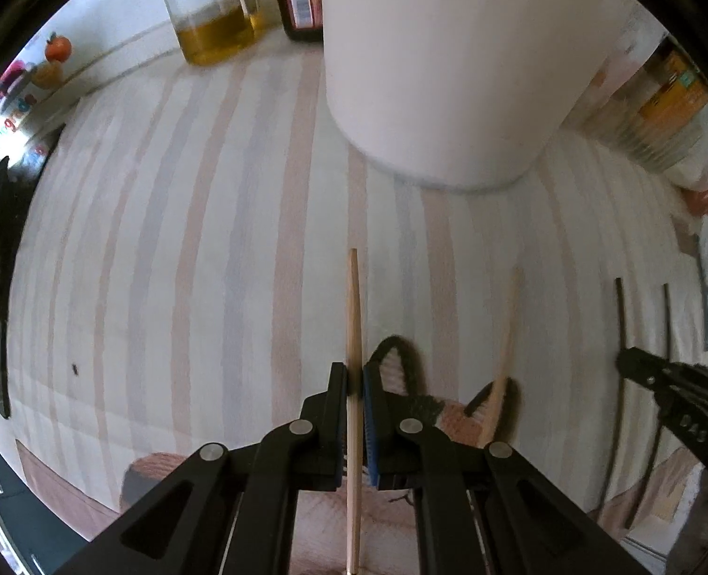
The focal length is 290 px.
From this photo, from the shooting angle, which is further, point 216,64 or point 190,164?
point 216,64

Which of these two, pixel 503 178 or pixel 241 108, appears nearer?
pixel 503 178

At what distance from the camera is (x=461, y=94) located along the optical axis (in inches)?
3.41

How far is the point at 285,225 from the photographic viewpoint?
14.9 cm

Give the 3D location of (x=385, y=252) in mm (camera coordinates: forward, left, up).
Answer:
(147, -16, 18)

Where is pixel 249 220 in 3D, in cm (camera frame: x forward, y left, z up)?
(14.9, 5.8, 3.7)

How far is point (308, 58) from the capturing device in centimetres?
18.0

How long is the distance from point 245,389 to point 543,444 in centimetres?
17.2

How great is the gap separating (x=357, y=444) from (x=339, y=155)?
0.154 meters

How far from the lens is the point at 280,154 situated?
0.159 m

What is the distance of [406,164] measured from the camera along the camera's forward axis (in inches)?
5.48

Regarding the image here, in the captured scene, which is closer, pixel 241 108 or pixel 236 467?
pixel 236 467

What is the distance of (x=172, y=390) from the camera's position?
0.424 feet

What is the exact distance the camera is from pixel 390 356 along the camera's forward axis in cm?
13.6

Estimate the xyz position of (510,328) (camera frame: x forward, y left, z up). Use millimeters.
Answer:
(140, -85, -22)

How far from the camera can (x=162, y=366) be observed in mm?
132

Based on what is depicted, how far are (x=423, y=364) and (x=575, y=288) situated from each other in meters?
0.114

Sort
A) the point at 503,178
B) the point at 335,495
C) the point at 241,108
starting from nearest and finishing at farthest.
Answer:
the point at 335,495
the point at 503,178
the point at 241,108

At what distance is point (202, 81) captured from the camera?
6.98 inches

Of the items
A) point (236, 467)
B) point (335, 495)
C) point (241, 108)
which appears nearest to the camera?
point (236, 467)

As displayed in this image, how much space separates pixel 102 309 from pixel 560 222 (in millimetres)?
310

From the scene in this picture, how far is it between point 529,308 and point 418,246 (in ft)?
0.243

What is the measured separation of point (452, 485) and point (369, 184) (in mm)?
146
